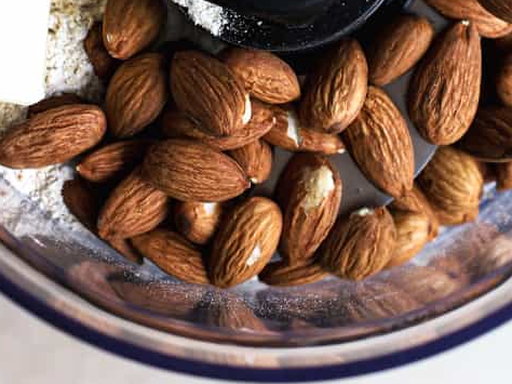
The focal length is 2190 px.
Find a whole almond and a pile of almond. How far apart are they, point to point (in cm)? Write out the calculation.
Whole almond: at (307, 204), depth ≈ 41.7 cm
Pile of almond: at (260, 105), depth ≈ 40.7 cm
Gap across the image ≈ 2.1 cm
Depth gap = 41.7 - 40.7 = 1.0 cm
Total distance = √(gap across the image² + depth gap²) = √(2.1² + 1.0²) = 2.3 cm
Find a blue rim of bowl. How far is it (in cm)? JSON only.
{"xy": [188, 358], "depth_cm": 42.5}
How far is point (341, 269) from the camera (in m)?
0.421
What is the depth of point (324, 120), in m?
0.411
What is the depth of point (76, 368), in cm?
47.5
